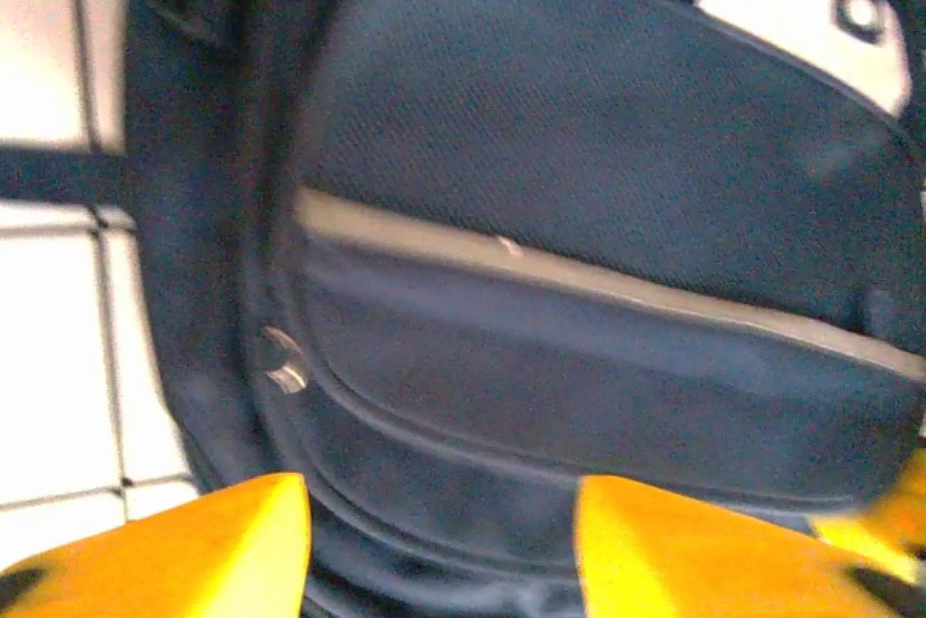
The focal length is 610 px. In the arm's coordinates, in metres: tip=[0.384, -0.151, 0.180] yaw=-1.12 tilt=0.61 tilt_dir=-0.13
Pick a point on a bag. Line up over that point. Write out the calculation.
Bag: at (516, 201)
Going straight down, the gripper lands at: (328, 412)
Offset right in the image ~ 0.056 m
Offset up in the image ~ 0.063 m
Image right, in the arm's axes = (cos(yaw), sin(yaw)) = (cos(-1.12), sin(-1.12)) = (0.436, -0.900)
Image up, in the arm's axes = (-sin(yaw), cos(yaw)) = (0.900, 0.436)
Move = offset right * image right + offset up * image up = 0.056 * (0.436, -0.900) + 0.063 * (0.900, 0.436) = (0.081, -0.023) m
New position = tip + move = (0.384, -0.151) + (0.081, -0.023) = (0.465, -0.174) m
Length of the move = sqrt(0.081**2 + (-0.023)**2) = 0.084 m
Lined up already (within 0.02 m)? 0.084 >= 0.02, so no
